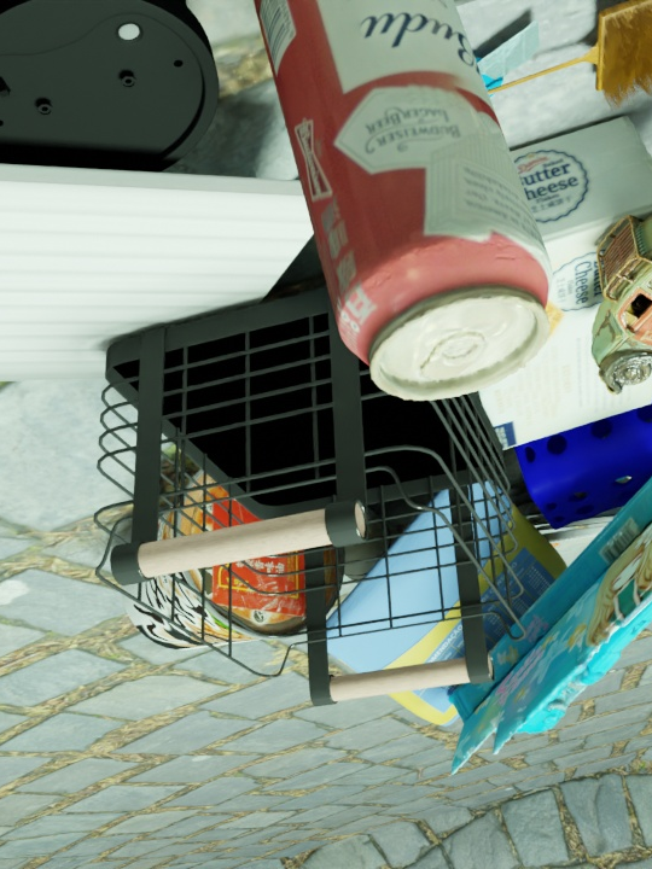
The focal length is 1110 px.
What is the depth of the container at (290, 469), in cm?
56.8
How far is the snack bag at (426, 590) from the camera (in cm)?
76.7
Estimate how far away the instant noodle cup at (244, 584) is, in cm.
74.1
